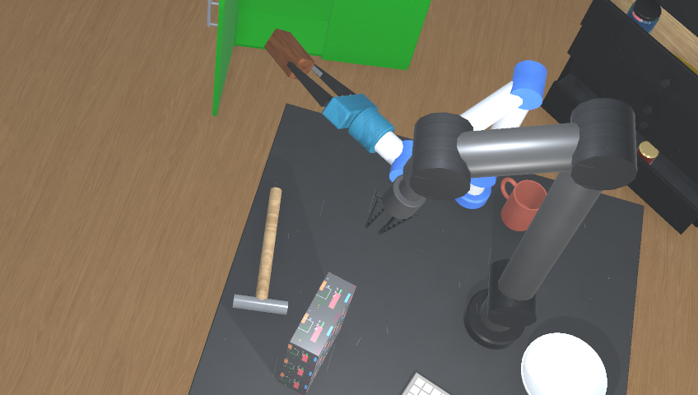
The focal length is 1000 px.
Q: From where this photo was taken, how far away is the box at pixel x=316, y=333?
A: roughly 180 cm
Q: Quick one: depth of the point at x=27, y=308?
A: roughly 281 cm
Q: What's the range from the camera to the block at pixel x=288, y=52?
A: roughly 199 cm
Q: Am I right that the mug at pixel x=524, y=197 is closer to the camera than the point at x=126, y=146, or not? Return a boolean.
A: true
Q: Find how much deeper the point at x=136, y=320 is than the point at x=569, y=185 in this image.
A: roughly 126 cm
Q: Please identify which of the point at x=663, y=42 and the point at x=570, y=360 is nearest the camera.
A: the point at x=570, y=360
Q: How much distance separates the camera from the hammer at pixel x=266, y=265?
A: roughly 206 cm
